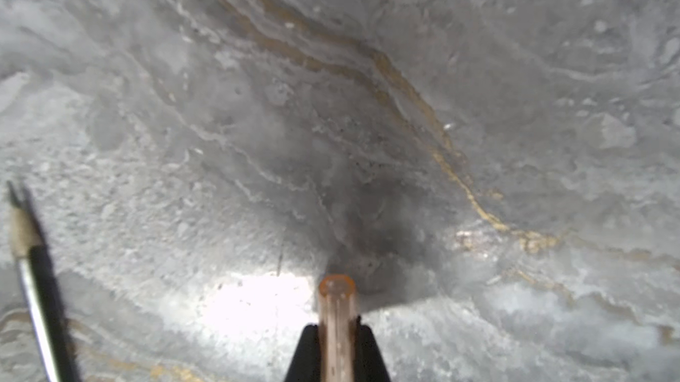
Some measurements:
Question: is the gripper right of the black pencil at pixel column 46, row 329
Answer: yes

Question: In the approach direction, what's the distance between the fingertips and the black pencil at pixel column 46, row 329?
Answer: 0.4 inches

